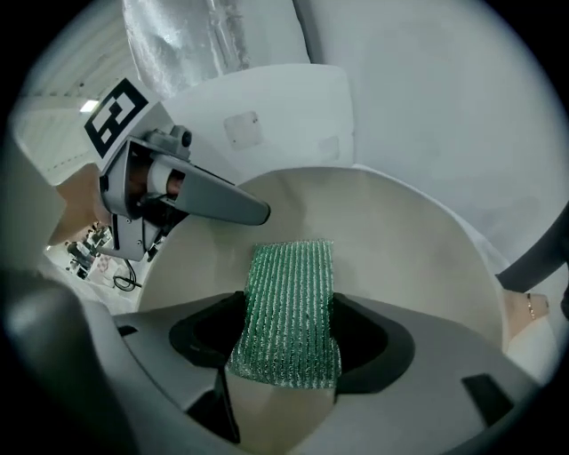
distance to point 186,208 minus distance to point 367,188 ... -67 millimetres
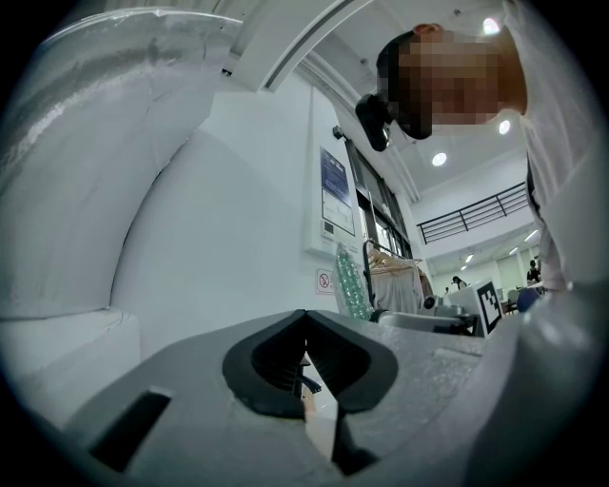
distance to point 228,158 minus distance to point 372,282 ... -632 millimetres
